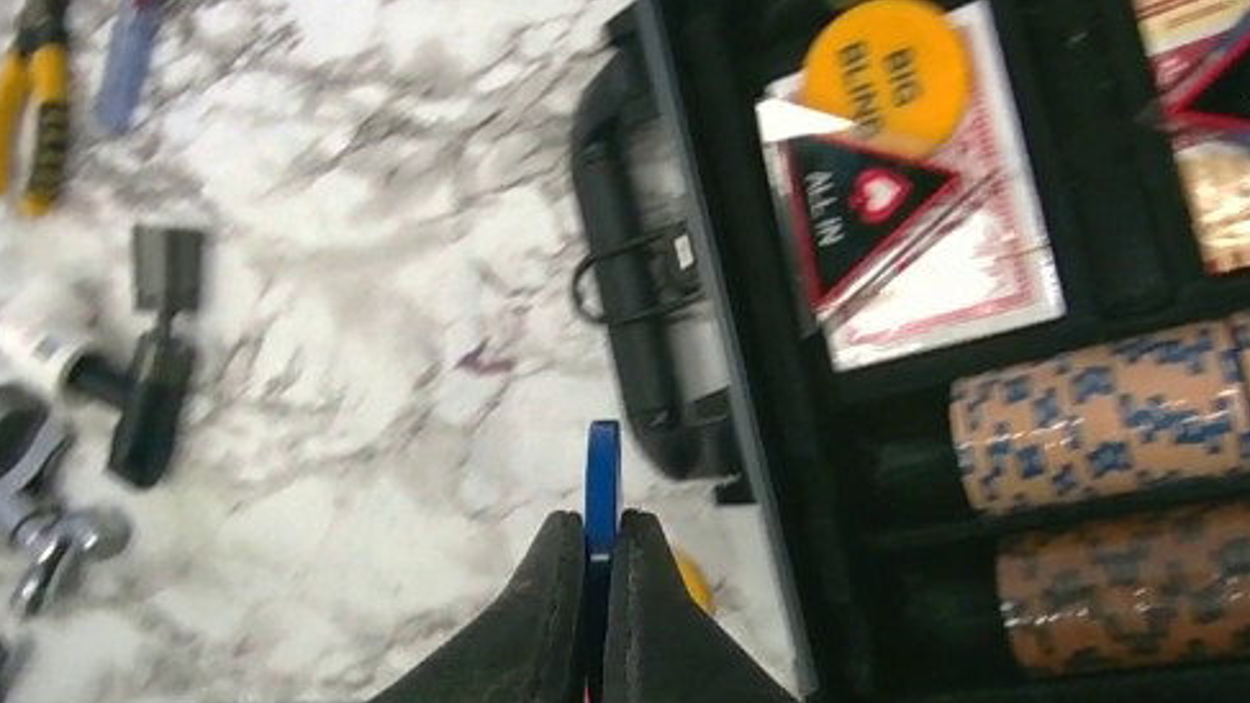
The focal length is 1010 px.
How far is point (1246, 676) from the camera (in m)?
0.246
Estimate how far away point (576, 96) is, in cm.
36.9
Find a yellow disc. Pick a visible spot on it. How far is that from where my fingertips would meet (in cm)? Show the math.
Where the fingertips would meet: at (612, 539), depth ≈ 14.9 cm
Yellow disc: at (886, 67), depth ≈ 28.4 cm
Ahead = object depth − fingertip depth = 28.4 − 14.9 = 13.5 cm
Right of the fingertips ≈ 7.2 cm
Down from the fingertips ≈ -11.6 cm
Distance = √(ahead² + right² + down²) = √(13.5² + 7.2² + (-11.6)²) = 19.2 cm
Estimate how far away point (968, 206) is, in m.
0.279
